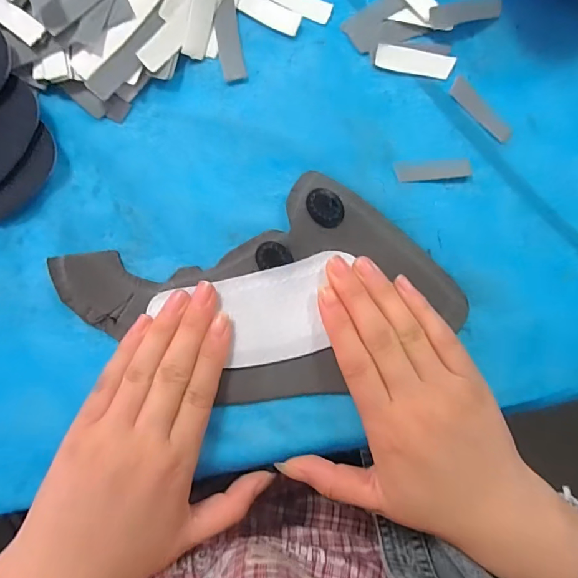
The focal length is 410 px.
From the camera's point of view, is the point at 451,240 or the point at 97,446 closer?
the point at 97,446

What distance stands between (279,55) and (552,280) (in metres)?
0.213

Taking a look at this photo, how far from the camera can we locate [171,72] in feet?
0.788

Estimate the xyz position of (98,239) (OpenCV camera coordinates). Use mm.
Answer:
(-112, -29, 246)

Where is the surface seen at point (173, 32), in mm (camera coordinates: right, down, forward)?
(-64, -144, 234)

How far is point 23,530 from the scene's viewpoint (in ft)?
0.690

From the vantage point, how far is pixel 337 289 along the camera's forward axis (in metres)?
0.233

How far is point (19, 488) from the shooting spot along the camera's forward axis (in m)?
0.240

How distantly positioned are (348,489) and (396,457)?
35 mm

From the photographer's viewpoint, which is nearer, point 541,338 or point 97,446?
point 97,446

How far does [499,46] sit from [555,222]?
0.368 feet

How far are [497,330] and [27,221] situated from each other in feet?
0.929

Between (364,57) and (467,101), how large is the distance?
0.222 ft

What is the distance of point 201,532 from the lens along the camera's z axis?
0.748 ft

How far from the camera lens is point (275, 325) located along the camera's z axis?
241 millimetres

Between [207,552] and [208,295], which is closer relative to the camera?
[208,295]

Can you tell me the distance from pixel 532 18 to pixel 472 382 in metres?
0.219

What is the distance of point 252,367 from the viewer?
0.241 metres

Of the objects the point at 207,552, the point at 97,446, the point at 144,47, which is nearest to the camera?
the point at 97,446

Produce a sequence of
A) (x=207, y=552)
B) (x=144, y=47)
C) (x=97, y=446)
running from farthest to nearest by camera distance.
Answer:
(x=207, y=552) > (x=144, y=47) > (x=97, y=446)

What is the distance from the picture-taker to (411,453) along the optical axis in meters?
0.215

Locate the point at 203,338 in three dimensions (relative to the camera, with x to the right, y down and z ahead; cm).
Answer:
(-4.8, 2.8, 23.3)

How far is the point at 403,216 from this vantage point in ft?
0.805
